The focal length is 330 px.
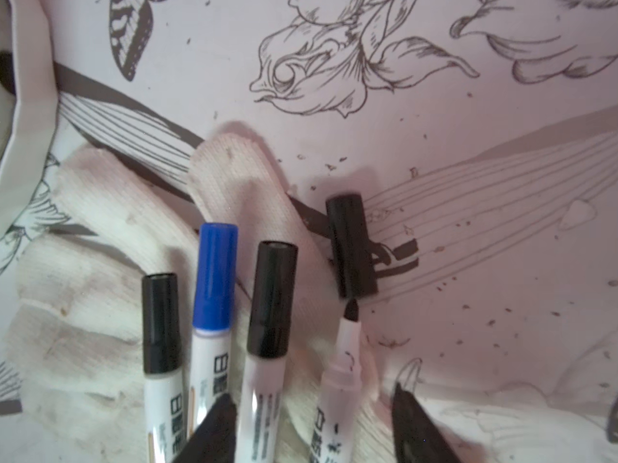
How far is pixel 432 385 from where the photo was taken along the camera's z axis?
0.12 m

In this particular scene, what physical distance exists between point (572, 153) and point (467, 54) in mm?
47

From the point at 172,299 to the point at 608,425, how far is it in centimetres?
15.3

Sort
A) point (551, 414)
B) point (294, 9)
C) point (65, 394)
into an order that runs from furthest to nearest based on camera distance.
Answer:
point (65, 394), point (294, 9), point (551, 414)

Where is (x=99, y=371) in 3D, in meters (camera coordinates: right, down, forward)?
(-0.091, 0.057, 0.144)

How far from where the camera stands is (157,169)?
5.74 inches

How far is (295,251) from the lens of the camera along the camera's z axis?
0.11m

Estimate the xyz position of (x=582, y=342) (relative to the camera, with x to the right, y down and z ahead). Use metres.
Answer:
(0.089, 0.033, 0.105)

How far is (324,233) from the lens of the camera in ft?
0.41

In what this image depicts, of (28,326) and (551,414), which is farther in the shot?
(28,326)

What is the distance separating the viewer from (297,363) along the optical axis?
118 millimetres

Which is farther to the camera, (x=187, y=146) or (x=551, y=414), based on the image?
(x=187, y=146)

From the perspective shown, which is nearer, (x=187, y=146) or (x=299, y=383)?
(x=299, y=383)

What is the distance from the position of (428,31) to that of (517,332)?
0.10 m

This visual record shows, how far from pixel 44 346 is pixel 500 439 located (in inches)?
7.55

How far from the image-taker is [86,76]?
0.16m

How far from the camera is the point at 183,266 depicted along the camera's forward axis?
13.2 cm

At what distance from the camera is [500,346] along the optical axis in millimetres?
111

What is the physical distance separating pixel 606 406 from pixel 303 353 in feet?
0.32

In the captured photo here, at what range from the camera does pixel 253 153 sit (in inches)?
5.12

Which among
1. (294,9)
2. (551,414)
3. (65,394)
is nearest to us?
(551,414)

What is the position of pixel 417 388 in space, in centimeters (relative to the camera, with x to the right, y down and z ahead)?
(3.9, 5.3, 11.8)

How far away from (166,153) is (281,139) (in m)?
0.05
